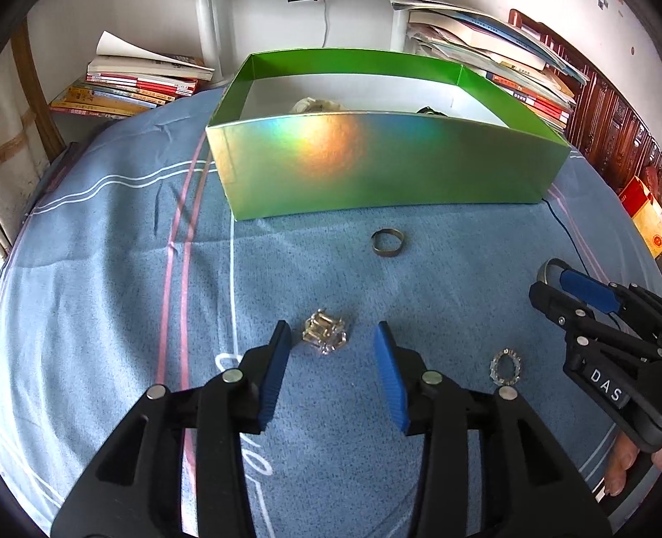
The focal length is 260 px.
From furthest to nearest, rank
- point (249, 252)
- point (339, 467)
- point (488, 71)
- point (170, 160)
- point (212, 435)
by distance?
1. point (488, 71)
2. point (170, 160)
3. point (249, 252)
4. point (339, 467)
5. point (212, 435)

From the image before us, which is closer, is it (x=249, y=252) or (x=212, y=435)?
(x=212, y=435)

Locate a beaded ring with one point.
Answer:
[506, 367]

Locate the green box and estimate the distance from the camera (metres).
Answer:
(386, 162), 0.140 metres

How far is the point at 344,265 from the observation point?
5.91 inches

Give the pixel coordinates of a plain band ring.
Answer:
[388,243]

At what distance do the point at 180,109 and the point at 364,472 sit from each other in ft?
1.404

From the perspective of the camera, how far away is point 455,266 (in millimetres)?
152

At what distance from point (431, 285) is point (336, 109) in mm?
172

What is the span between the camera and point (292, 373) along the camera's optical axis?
0.118 meters

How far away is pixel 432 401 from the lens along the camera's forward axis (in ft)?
0.216

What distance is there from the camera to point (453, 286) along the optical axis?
14.4cm

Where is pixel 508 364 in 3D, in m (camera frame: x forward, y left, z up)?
(0.117, -0.102, -0.055)

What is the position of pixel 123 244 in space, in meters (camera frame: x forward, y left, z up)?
(0.152, 0.158, 0.017)

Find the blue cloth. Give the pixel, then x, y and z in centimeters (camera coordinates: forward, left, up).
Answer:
(119, 289), at (13.3, 14.3, -1.5)

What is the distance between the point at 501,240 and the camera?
165 millimetres

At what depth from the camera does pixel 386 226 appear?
0.547ft

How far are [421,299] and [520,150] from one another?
0.129 metres

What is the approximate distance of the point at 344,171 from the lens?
142 mm

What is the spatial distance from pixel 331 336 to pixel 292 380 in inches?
1.12

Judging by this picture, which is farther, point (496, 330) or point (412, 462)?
point (496, 330)
